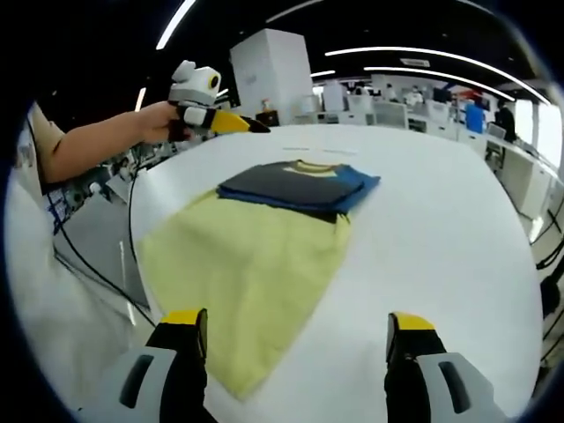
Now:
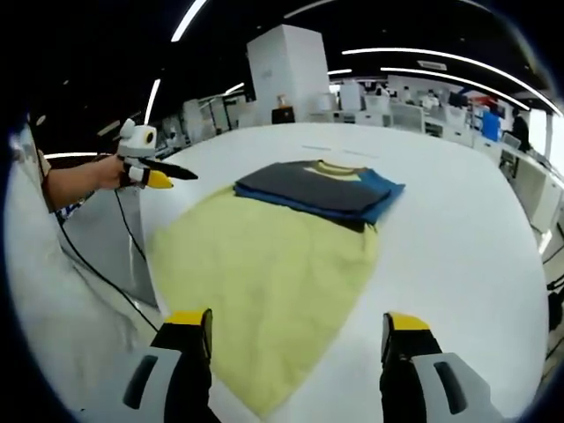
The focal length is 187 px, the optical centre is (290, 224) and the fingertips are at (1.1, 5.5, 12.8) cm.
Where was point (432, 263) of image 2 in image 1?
[406, 248]
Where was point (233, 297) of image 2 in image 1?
[215, 291]
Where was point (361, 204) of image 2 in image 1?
[334, 197]
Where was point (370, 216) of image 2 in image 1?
[342, 207]
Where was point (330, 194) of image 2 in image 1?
[305, 189]
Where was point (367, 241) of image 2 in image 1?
[339, 230]
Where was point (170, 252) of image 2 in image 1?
[159, 254]
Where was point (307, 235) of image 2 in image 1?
[283, 229]
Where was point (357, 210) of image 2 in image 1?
[329, 202]
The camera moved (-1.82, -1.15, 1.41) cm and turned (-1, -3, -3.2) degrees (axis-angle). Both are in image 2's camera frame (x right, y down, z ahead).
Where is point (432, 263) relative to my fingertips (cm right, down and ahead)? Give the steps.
Same point in image 1: (406, 248)
Lens distortion: too large to triangulate
Depth ≈ 16.1 cm
Right of the camera ≈ 15.7 cm
Down from the camera ≈ 4.3 cm
Offset = (right, down, depth) - fingertips = (15.7, 4.3, 16.1) - (1.1, 5.5, 12.8) = (14.6, -1.2, 3.3) cm
Between the fingers? no
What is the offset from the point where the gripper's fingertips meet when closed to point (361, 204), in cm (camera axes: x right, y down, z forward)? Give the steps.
Same point in image 1: (334, 197)
Lens distortion: too large to triangulate
Depth ≈ 24.9 cm
Right of the camera ≈ 10.0 cm
Down from the camera ≈ -2.7 cm
Offset = (right, down, depth) - fingertips = (10.0, -2.7, 24.9) - (1.1, 5.5, 12.8) = (8.9, -8.2, 12.1) cm
Between the fingers? no
